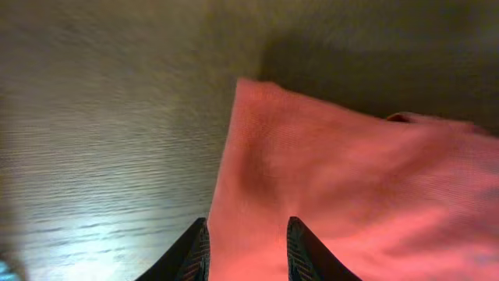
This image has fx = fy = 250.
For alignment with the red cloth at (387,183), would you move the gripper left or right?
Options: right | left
right
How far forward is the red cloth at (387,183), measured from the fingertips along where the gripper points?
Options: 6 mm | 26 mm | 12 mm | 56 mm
56 mm
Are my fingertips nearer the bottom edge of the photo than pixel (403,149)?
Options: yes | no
yes
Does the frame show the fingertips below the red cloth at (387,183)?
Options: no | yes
yes
